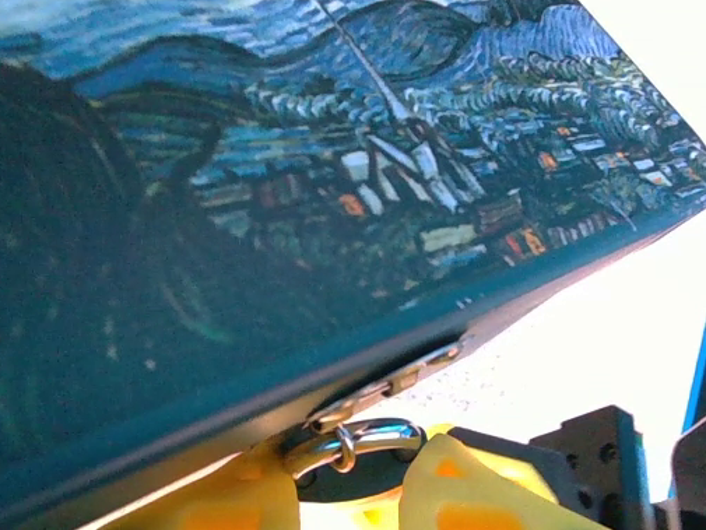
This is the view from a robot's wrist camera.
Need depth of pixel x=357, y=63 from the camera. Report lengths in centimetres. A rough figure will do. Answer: Roughly 7 centimetres.
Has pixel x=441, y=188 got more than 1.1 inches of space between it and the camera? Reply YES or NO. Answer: YES.
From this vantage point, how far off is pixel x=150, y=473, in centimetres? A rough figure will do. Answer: Estimated at 5 centimetres.
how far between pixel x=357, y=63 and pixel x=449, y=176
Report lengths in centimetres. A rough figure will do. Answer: 2 centimetres
